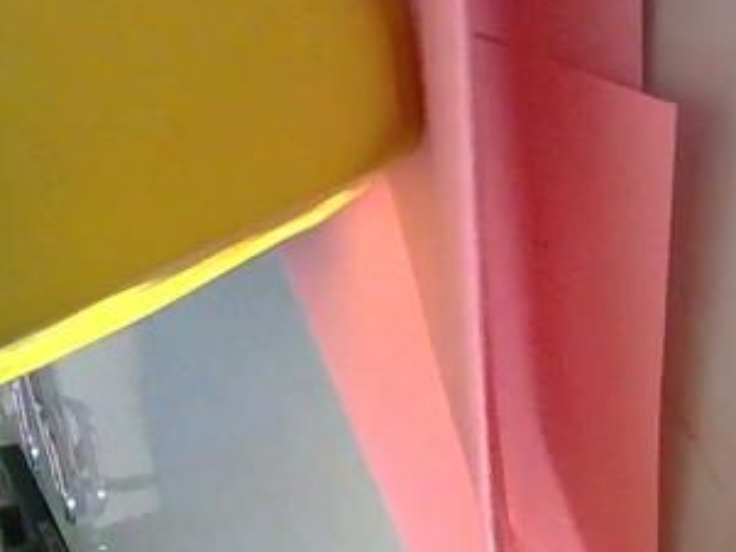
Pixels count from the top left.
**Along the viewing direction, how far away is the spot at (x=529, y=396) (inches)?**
around 3.7 in

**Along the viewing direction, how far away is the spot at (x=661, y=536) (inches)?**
around 3.3 in

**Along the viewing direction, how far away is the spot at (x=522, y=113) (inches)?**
around 3.4 in

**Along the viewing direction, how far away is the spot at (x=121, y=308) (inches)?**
around 3.8 in

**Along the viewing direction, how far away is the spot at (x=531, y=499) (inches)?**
around 3.8 in

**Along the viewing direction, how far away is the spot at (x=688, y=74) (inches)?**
around 2.8 in

